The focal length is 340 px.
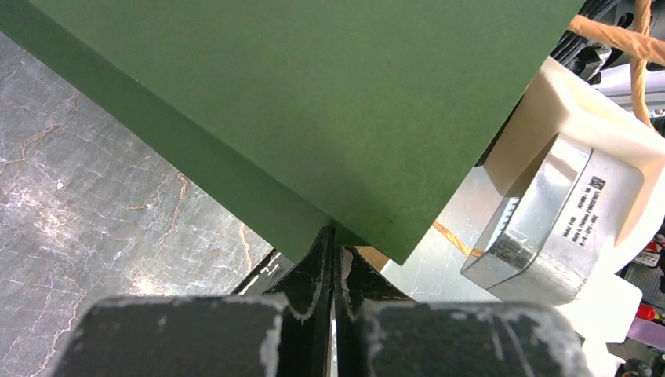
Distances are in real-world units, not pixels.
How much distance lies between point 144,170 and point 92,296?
4.07 inches

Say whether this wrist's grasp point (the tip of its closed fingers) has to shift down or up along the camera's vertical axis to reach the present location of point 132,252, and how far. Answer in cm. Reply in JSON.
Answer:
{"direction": "down", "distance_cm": 3.2}

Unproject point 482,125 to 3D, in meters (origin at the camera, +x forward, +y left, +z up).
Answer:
(0.094, -0.040, 0.018)

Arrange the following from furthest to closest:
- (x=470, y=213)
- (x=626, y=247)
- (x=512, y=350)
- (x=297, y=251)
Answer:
(x=470, y=213)
(x=297, y=251)
(x=626, y=247)
(x=512, y=350)

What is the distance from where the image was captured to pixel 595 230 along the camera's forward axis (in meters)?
0.08

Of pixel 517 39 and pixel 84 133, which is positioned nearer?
pixel 517 39

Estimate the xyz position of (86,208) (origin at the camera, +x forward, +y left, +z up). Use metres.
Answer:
(0.249, 0.186, -0.014)

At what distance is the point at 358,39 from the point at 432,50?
21mm

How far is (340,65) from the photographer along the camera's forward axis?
0.10 m

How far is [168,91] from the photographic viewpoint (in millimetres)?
117

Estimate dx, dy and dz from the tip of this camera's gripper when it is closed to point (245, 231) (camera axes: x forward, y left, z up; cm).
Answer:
(17.3, 8.6, -2.1)

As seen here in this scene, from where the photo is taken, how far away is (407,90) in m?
0.10

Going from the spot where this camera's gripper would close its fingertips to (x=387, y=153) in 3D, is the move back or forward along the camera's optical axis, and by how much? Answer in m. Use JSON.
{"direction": "back", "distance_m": 0.051}

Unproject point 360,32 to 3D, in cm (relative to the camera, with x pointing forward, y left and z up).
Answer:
(9.8, -0.6, 4.5)

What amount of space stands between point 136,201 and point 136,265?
0.170 feet

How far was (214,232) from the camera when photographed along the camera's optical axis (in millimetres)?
305

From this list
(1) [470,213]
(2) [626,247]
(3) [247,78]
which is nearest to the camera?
(2) [626,247]

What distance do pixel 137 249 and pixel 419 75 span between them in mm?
268

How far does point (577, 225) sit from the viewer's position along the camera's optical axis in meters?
0.08

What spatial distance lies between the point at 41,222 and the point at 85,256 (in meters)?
0.04

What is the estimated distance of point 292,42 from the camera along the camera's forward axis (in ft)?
0.34

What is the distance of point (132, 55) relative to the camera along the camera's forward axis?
121 millimetres

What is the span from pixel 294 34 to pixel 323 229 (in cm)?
6.8

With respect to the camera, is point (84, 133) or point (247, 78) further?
point (84, 133)

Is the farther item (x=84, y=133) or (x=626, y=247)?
(x=84, y=133)

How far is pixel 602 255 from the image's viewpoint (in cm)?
8.2

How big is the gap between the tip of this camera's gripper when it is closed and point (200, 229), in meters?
0.19
